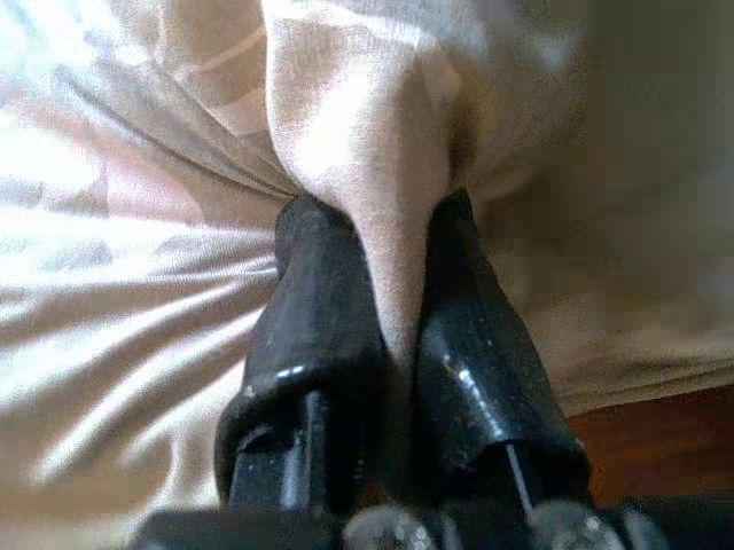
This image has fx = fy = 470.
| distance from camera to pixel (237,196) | 92 millimetres |
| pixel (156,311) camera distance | 96 millimetres |
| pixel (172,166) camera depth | 95 millimetres |
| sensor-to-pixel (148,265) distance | 96 millimetres |
